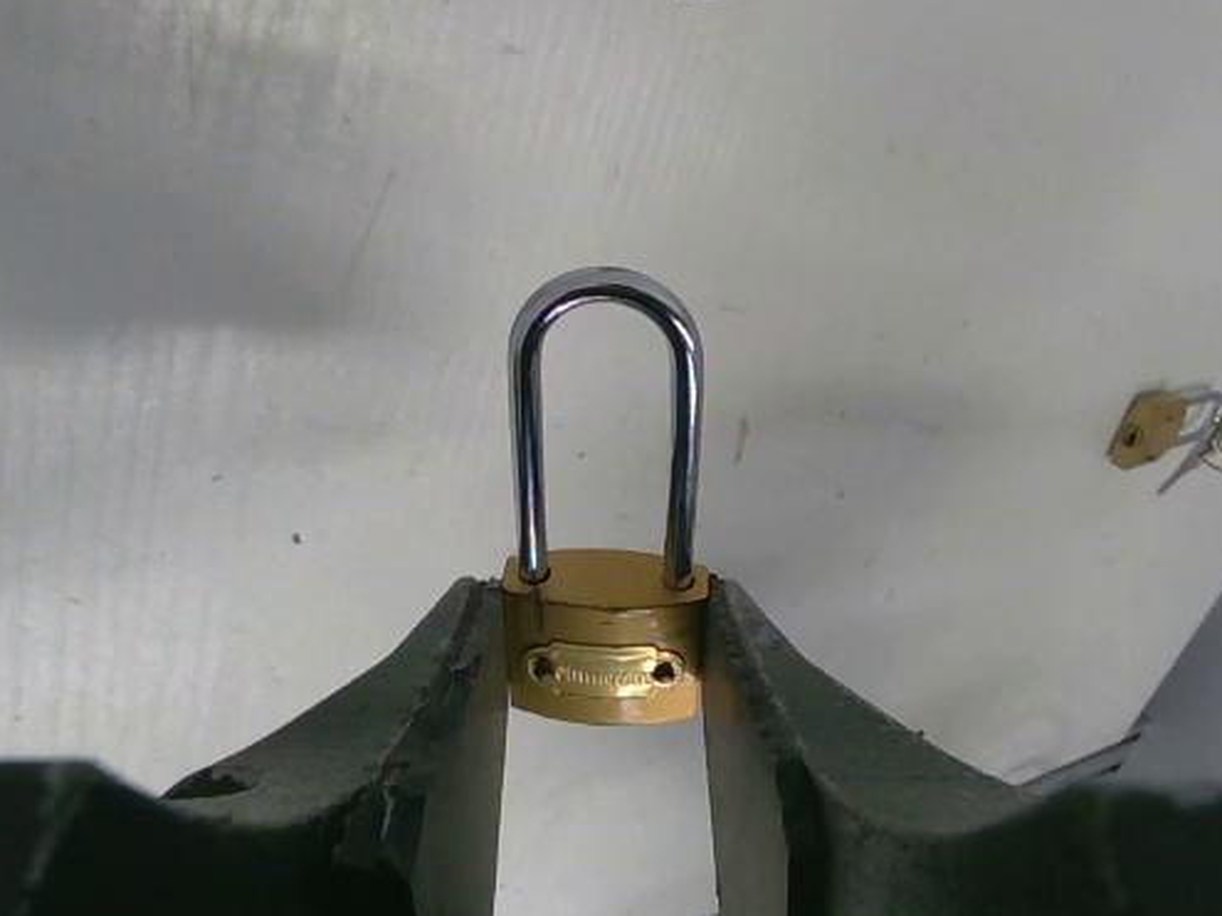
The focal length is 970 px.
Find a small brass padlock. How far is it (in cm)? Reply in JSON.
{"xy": [603, 628], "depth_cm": 13.9}
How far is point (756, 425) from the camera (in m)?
0.260
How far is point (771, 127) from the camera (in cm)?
21.0
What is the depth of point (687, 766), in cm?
33.5
